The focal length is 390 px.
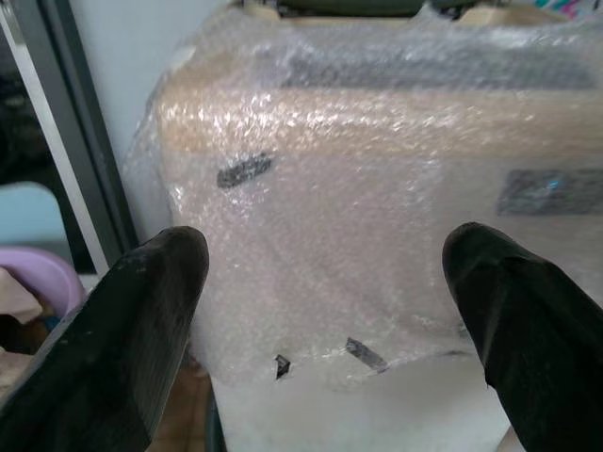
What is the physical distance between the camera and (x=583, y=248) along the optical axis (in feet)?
1.162

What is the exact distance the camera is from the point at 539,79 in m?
0.318

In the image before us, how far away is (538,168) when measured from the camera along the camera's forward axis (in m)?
0.320

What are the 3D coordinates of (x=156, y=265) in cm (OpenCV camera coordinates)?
(-2.9, 0.7, 7.3)

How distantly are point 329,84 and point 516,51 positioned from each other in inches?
6.71

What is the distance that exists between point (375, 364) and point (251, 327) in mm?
135

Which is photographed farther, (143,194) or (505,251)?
(143,194)

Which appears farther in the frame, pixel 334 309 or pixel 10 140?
pixel 10 140

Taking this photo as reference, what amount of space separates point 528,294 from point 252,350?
377 mm

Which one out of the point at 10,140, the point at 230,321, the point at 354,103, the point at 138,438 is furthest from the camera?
the point at 10,140

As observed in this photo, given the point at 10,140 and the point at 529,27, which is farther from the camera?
the point at 10,140

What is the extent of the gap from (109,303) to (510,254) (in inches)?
3.04

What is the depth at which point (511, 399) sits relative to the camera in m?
0.075

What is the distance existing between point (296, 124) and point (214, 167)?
80 millimetres

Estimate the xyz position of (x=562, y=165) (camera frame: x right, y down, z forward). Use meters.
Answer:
(0.215, -0.052, 0.318)

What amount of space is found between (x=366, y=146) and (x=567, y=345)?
0.875ft

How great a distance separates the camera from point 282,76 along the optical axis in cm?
32.3

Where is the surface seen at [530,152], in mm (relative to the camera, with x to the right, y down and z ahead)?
(186, -62, 314)

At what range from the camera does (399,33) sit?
0.338 metres

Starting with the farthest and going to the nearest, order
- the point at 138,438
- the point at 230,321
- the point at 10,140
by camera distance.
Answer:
the point at 10,140, the point at 230,321, the point at 138,438

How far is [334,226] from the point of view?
0.342 m

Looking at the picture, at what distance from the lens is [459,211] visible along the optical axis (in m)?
0.337

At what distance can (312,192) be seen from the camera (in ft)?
1.085
